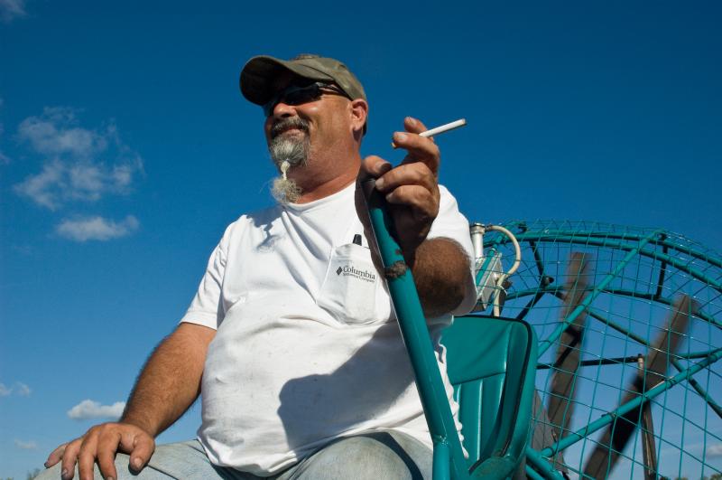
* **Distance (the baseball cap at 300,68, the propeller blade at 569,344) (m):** 1.60
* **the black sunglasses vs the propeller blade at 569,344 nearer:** black sunglasses
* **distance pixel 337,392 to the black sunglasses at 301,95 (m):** 0.78
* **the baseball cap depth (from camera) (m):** 2.00
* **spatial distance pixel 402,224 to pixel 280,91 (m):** 0.90
